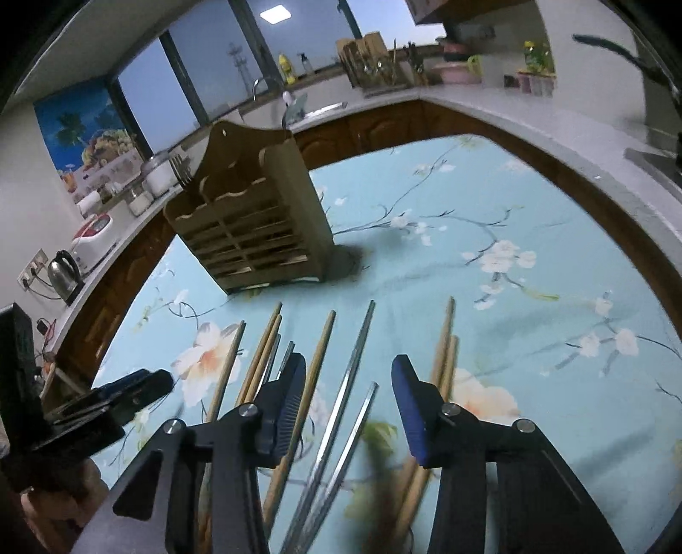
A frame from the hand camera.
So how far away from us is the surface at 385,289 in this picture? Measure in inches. approximately 8.9 inches
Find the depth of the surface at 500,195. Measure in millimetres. approximately 268 millimetres
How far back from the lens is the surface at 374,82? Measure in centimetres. approximately 114.0 centimetres
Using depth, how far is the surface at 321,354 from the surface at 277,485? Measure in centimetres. approximately 10.6 centimetres
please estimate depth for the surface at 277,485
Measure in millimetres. approximately 135 millimetres
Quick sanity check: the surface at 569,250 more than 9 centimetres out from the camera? yes
